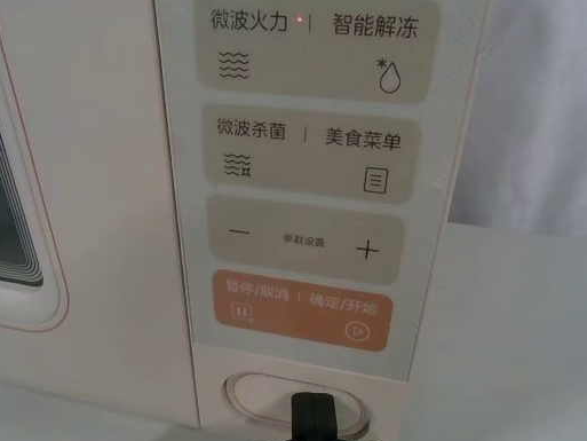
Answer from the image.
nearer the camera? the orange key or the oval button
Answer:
The orange key.
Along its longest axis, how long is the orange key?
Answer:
6 centimetres.
